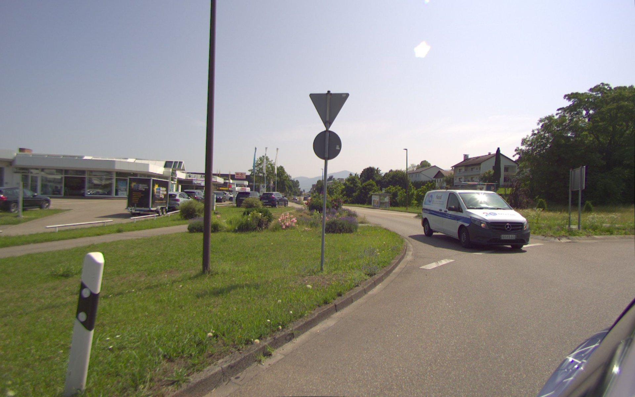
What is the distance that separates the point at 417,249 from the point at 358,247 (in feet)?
6.22

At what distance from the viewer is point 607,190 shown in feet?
171

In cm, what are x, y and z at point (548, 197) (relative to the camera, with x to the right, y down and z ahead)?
(4138, 48, 5782)

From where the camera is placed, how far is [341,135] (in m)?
6.78

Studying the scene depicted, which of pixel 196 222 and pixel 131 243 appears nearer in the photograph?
pixel 131 243

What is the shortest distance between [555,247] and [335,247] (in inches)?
283

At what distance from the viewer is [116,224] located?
16187 mm

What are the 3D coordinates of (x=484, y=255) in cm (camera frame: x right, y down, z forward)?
(453, 155, 871)

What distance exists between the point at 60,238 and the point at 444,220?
1426 cm

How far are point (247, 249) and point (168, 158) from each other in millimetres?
46401

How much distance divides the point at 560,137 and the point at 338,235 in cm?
6187

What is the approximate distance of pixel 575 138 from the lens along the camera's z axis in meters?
57.2

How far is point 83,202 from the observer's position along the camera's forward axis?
32134mm

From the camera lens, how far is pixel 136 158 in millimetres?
49808

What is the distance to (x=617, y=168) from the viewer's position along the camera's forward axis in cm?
5167

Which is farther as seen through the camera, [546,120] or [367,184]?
[367,184]

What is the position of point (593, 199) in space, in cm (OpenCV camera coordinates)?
(4564, 70, 5351)

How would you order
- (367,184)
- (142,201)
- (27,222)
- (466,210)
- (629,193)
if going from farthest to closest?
(367,184) > (629,193) > (142,201) > (27,222) > (466,210)

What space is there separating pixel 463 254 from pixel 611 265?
3.03 m

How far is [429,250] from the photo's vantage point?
9.62 metres

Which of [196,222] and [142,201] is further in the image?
[142,201]

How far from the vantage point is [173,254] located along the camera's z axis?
9.02m

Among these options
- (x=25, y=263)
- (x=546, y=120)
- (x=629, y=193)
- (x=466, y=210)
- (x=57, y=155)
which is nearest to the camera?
(x=25, y=263)
